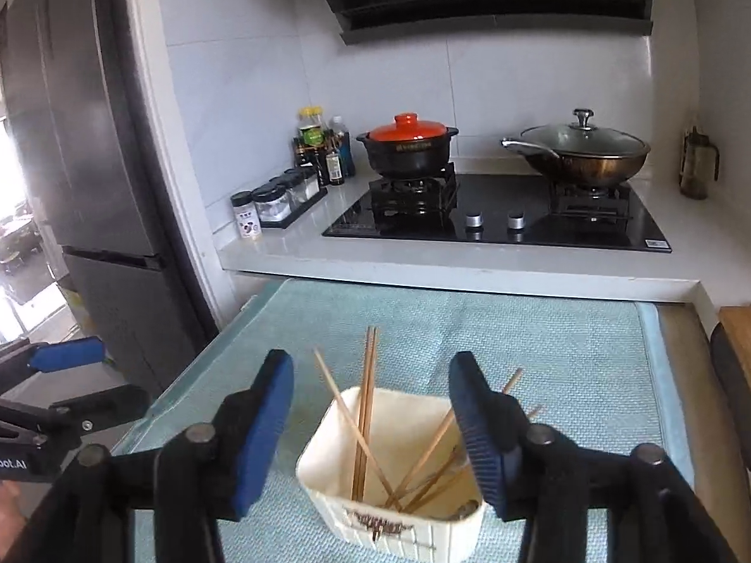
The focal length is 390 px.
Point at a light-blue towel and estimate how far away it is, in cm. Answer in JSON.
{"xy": [595, 358], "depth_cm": 49.9}
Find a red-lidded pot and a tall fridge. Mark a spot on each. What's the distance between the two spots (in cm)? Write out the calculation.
Red-lidded pot: at (408, 149), depth ≈ 86.4 cm
Tall fridge: at (88, 160), depth ≈ 88.2 cm
Gap in the image plane ≈ 89.6 cm
Depth gap = 88.2 - 86.4 = 1.8 cm
Straight-line distance = √(gap in the image plane² + depth gap²) = √(89.6² + 1.8²) = 89.6 cm
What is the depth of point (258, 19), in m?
0.947
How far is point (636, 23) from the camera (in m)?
0.692
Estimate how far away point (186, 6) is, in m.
0.696
